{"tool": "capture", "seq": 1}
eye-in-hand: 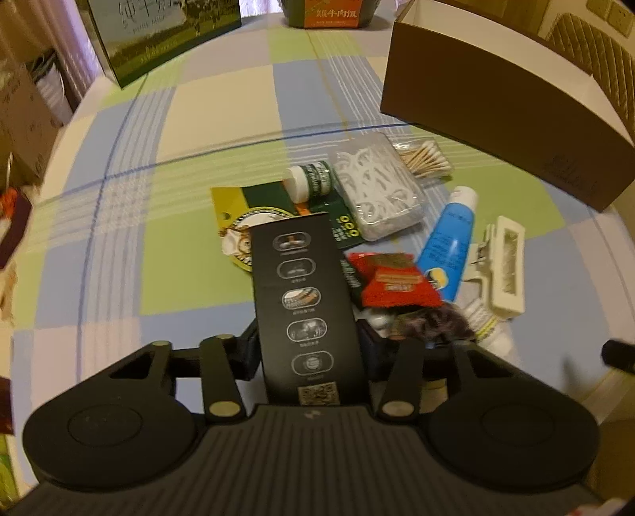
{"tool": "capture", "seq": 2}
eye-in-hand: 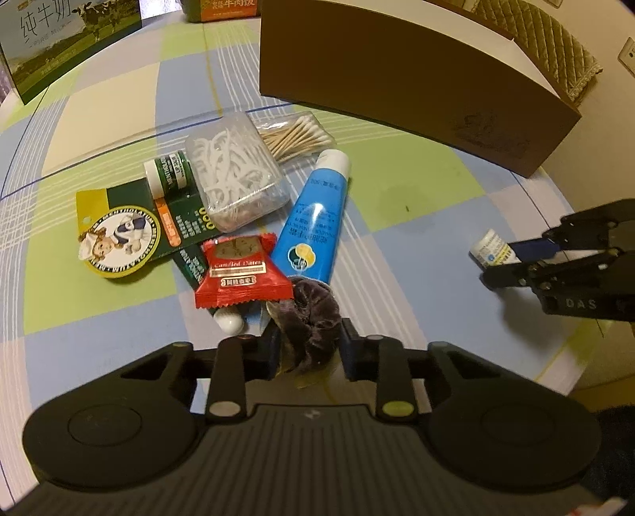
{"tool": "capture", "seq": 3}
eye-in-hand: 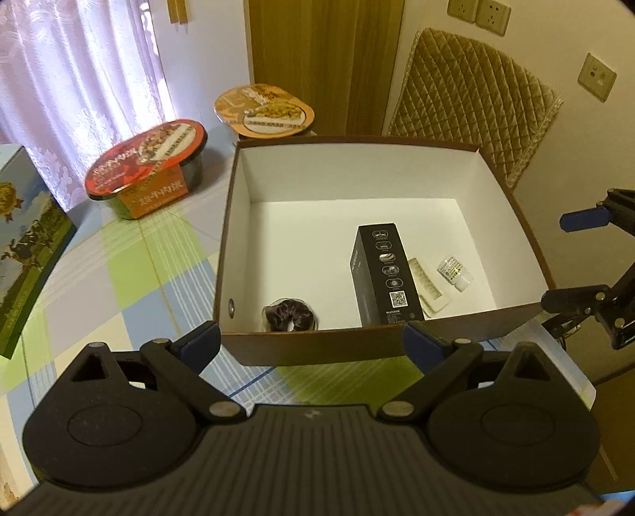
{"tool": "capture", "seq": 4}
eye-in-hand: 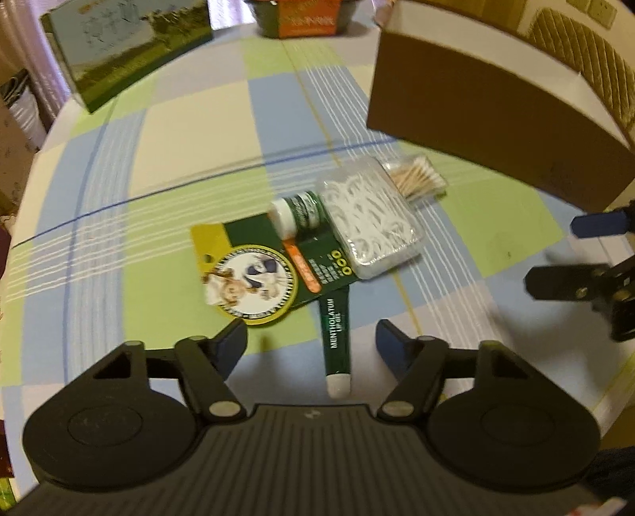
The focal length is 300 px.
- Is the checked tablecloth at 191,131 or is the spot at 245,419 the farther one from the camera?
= checked tablecloth at 191,131
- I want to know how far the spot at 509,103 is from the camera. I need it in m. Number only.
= 0.206
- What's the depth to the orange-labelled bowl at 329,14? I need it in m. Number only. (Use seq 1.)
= 0.404
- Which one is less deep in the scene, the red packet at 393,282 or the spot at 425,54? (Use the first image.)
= red packet at 393,282
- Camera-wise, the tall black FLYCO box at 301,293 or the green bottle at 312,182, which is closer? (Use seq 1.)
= tall black FLYCO box
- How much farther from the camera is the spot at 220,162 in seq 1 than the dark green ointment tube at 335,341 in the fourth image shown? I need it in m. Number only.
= 0.092
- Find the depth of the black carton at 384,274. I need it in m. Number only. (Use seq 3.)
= 0.286
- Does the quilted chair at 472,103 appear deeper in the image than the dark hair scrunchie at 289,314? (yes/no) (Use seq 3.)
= yes
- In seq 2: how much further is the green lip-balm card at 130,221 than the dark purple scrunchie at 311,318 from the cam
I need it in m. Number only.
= 0.047
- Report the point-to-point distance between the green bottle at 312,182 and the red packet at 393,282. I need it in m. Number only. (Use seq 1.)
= 0.106
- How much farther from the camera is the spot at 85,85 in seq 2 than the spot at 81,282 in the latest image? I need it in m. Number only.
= 0.069
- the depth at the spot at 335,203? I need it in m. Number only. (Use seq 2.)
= 0.205
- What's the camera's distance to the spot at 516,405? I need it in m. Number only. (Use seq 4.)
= 0.052
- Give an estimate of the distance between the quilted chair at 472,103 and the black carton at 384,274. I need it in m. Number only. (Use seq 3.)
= 0.618
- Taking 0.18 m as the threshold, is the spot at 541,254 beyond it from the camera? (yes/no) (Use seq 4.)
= yes
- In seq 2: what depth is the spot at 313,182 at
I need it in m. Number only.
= 0.209
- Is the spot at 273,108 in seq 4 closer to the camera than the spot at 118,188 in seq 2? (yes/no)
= no
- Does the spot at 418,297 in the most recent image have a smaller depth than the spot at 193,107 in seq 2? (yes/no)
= yes
